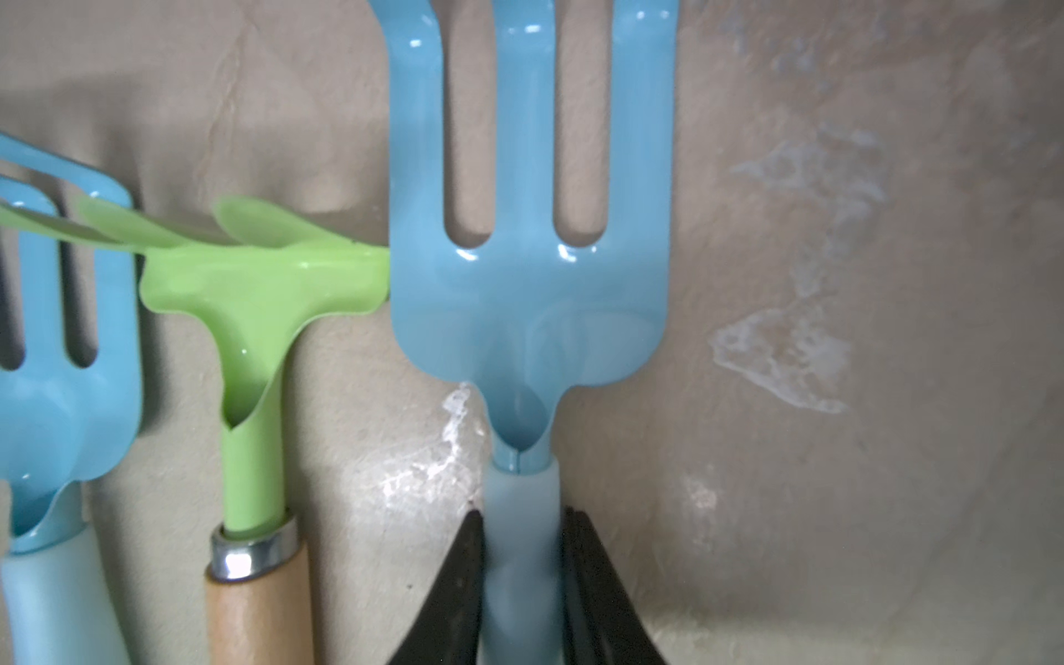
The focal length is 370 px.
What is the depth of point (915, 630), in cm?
9.2
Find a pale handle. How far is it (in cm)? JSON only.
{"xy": [520, 581], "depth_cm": 8.1}
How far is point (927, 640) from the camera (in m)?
0.092
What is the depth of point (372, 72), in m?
0.093
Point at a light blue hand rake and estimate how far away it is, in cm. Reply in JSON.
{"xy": [529, 300], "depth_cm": 8.8}
